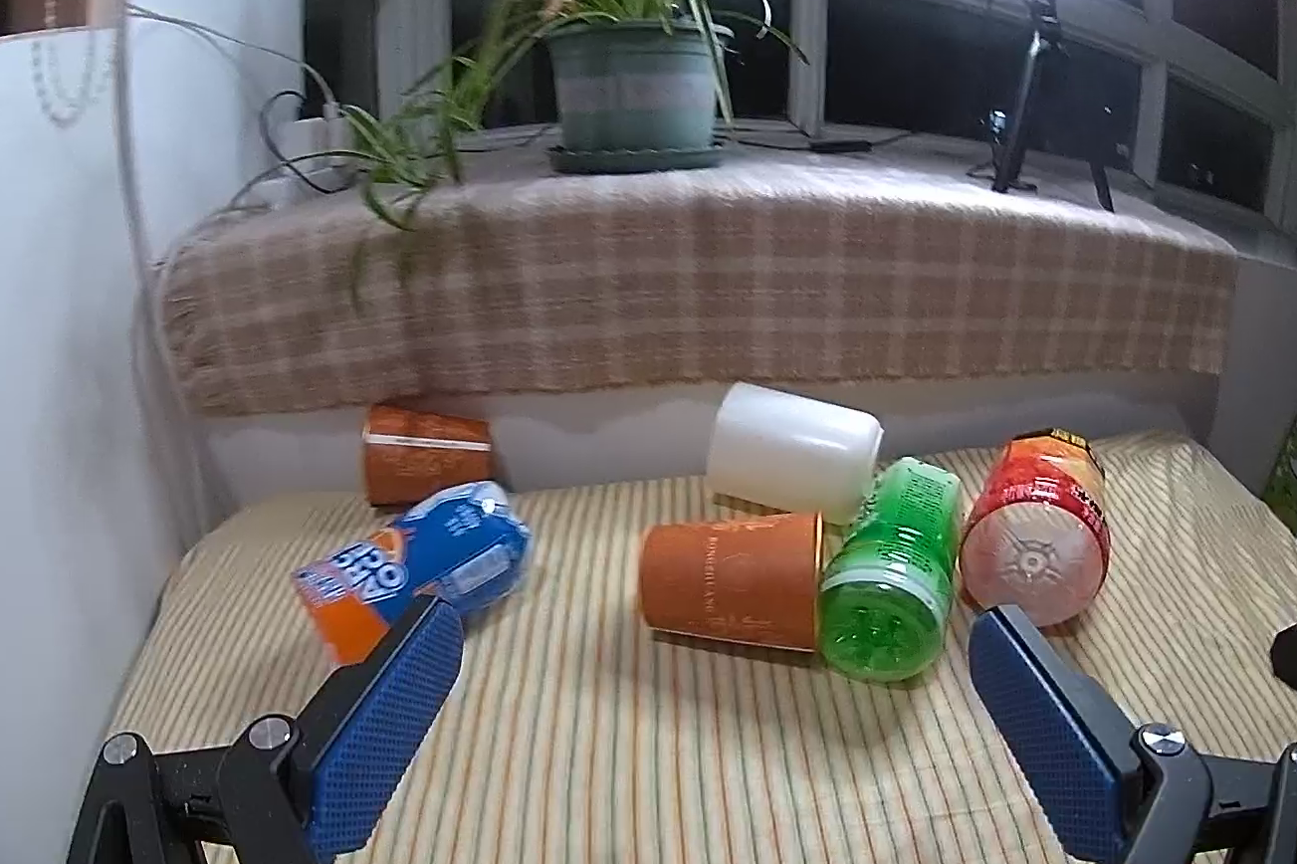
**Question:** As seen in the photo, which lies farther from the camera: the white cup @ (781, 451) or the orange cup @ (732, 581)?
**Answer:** The white cup is the more distant one.

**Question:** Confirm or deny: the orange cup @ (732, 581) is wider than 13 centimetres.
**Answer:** nope

